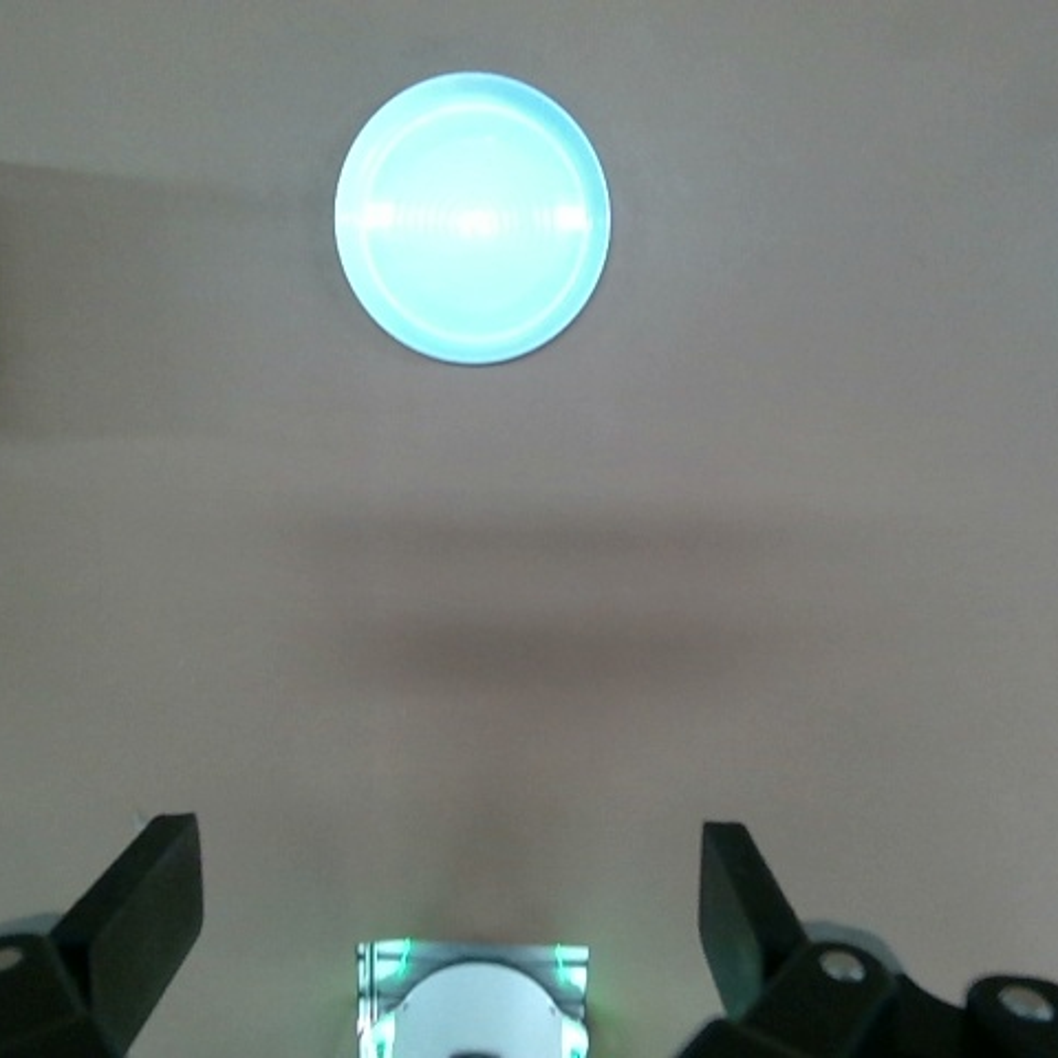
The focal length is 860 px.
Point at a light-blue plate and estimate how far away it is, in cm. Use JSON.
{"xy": [472, 214], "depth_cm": 58.0}
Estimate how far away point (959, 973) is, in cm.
72.4
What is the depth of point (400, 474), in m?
0.628
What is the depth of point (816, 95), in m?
0.565
